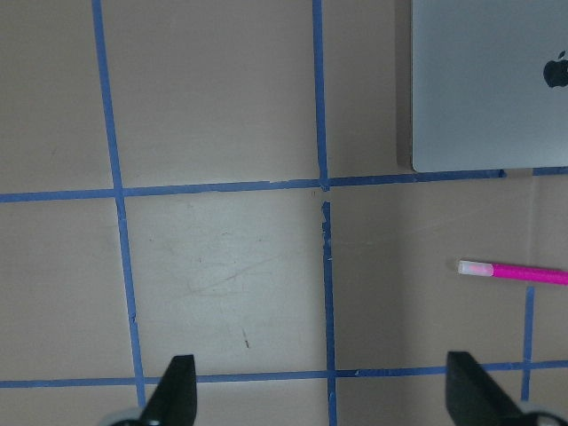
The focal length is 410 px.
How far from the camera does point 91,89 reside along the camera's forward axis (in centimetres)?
46.2

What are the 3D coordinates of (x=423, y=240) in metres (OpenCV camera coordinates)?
(0.161, 0.030, 0.484)

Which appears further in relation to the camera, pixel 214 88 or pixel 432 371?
pixel 432 371

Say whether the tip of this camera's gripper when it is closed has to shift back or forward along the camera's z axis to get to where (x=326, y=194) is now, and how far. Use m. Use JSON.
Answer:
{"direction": "forward", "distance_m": 0.317}

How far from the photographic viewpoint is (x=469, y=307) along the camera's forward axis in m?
0.496

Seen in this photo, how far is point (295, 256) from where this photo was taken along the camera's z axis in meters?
0.490

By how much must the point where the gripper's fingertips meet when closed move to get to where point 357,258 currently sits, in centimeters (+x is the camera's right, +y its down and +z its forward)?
(7.2, -0.5, 32.8)

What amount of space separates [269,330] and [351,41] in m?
0.348

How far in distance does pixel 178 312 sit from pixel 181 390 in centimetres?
39.4

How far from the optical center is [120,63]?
457 mm

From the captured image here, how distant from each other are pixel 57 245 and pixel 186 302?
16.8 cm

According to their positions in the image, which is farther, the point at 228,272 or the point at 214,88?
the point at 228,272

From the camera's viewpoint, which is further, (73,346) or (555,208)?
(73,346)

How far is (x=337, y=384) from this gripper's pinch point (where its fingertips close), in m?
0.391

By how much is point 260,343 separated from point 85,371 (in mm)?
225

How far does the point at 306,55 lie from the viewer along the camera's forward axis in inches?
17.80

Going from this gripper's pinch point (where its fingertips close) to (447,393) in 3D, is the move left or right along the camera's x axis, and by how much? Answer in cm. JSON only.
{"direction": "right", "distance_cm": 4.4}

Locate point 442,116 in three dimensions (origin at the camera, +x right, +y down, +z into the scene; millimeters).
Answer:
(172, -108, 454)

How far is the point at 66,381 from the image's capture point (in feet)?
1.709

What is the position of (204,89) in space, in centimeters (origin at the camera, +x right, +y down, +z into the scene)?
(-9.1, -14.0, 46.0)

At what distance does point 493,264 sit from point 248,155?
0.312m

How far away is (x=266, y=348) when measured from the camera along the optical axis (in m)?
0.509

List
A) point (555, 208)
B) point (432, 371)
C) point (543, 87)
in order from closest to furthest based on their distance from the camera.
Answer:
point (543, 87), point (555, 208), point (432, 371)

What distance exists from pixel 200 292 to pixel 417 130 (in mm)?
315

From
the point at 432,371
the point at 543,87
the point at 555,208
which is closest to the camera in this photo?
the point at 543,87

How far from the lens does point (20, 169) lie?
18.81 inches

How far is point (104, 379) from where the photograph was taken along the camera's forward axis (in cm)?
51.9
